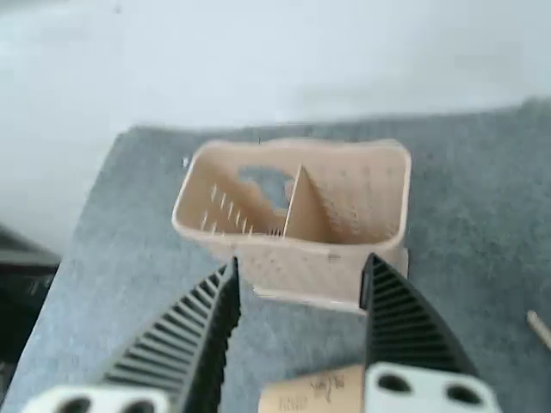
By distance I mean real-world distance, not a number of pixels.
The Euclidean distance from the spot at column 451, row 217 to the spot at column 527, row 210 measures 7 cm.
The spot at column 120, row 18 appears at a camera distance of 40 cm.
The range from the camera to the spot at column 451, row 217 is 38 cm.
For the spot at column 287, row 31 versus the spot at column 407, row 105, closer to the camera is the spot at column 287, row 31.
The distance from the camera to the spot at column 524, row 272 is 34 cm.
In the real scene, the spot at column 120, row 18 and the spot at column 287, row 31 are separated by 17 cm, point to point.
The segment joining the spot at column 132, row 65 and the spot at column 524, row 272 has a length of 46 cm.
